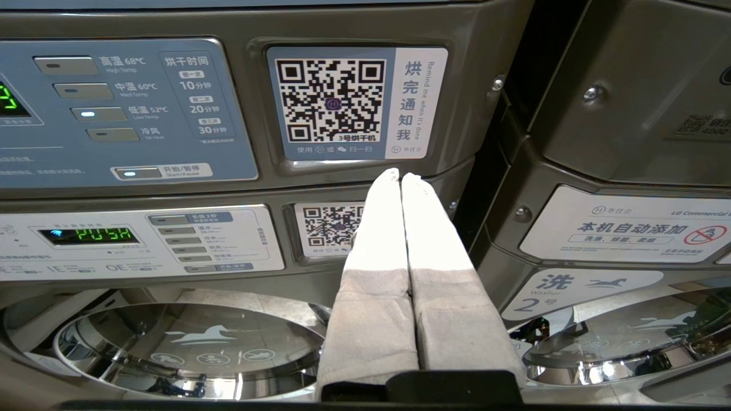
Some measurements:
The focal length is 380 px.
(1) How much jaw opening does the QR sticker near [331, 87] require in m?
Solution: The QR sticker near [331, 87] is roughly 0.061 meters across.
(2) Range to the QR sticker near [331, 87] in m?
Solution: From the lens, the QR sticker near [331, 87] is about 0.219 meters away.
